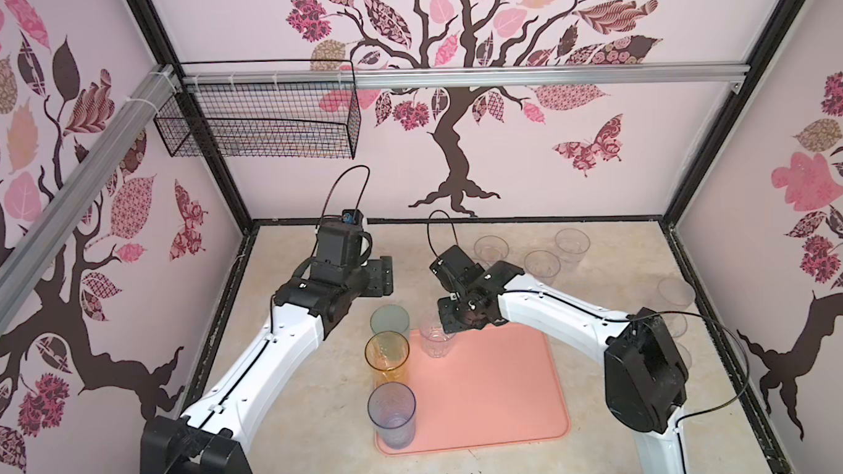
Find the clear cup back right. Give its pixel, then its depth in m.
(569, 247), 1.127 m
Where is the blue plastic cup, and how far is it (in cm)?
(391, 403), 80.8 cm
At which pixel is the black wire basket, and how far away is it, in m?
(217, 110), 0.961 m
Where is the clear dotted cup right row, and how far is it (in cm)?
(677, 292), 100.7 cm
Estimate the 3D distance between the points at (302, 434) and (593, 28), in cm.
98.7
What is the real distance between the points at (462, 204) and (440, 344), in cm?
43.6
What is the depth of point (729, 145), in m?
1.047
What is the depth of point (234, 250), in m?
1.225
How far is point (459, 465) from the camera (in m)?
0.836
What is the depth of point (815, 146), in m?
0.806
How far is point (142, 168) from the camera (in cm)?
83.8
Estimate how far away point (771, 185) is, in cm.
90.8
